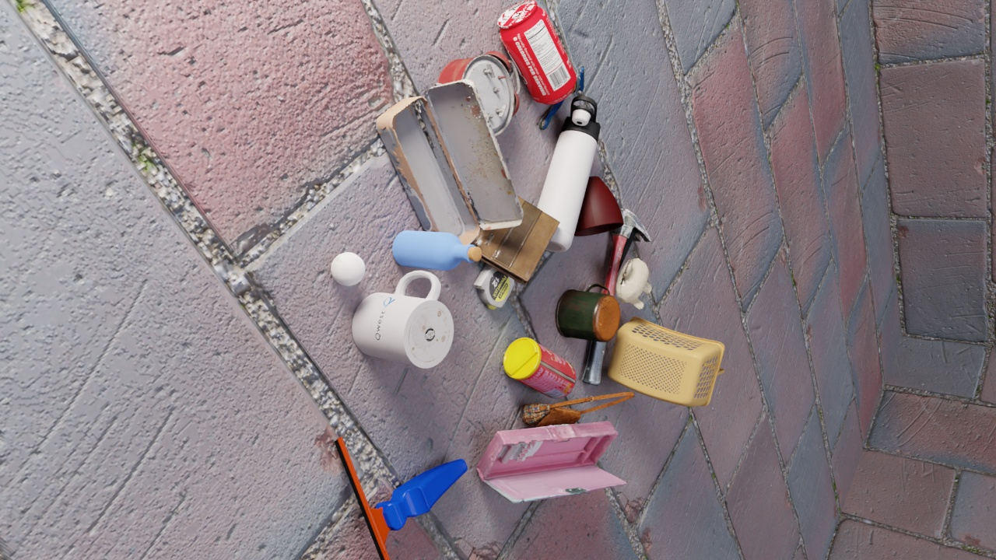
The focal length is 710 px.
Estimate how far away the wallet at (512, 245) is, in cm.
105.9
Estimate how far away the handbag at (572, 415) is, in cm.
112.4
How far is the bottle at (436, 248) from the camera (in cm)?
90.1
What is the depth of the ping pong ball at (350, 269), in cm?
85.2
